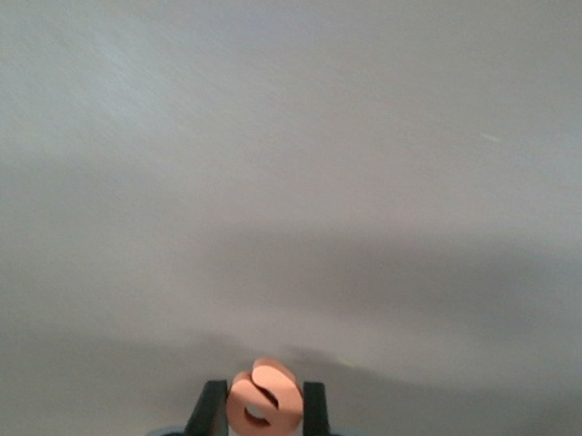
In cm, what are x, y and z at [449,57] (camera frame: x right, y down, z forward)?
(5.9, -6.0, 17.5)

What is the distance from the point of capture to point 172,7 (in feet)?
0.586

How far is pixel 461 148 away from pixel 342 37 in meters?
0.061

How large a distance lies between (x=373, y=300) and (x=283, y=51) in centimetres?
10.2

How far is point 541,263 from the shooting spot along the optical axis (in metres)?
0.178

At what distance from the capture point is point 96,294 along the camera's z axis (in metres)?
0.188

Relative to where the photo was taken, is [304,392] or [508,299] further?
[508,299]

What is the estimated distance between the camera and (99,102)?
0.183 meters

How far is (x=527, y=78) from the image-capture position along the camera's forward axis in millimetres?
174

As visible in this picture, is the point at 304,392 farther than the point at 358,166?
No

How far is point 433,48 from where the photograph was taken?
175mm

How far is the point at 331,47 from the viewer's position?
0.176 meters

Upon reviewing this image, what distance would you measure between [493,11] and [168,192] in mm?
139

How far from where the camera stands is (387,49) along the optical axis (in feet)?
0.576

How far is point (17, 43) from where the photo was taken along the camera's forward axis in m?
0.182

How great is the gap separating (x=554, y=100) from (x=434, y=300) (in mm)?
88

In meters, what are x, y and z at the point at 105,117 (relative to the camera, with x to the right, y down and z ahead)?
(-0.072, -0.039, 0.183)

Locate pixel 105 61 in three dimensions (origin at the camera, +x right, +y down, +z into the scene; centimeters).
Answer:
(-7.1, -6.0, 18.1)

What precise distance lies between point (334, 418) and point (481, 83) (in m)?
0.144

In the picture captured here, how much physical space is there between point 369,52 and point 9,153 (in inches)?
5.74
